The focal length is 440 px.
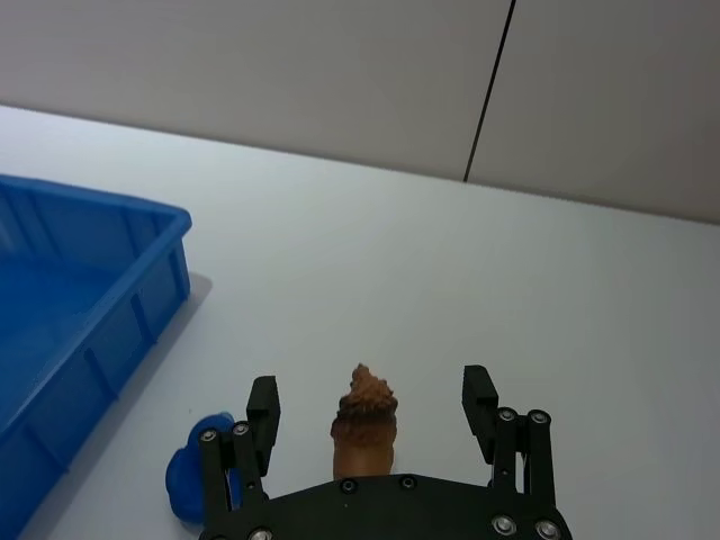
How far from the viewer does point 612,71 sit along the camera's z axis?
17.27 inches

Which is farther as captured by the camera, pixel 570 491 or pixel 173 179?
pixel 173 179

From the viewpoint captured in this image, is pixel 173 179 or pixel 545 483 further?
pixel 173 179

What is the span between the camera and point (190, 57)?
49.8 centimetres

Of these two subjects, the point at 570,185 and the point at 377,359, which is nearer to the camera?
the point at 377,359

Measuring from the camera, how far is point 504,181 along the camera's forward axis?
0.540 m

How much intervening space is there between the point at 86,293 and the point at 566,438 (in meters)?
0.366

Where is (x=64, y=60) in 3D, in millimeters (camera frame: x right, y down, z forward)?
(-348, -250, 521)

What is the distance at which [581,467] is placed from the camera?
0.279 meters

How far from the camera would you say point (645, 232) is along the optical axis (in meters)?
0.492

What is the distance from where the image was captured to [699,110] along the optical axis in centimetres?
44.6

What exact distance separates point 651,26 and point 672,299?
0.839ft

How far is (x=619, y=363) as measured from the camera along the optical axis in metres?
0.348

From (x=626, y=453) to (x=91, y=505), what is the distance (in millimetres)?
324

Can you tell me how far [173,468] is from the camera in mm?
229

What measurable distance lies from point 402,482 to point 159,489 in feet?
0.632

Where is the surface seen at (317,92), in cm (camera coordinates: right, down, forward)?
(-4.5, -20.3, 50.4)

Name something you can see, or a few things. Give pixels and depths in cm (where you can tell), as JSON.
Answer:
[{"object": "lion", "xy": [362, 422]}, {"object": "blue ball", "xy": [181, 485], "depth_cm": 22.3}]
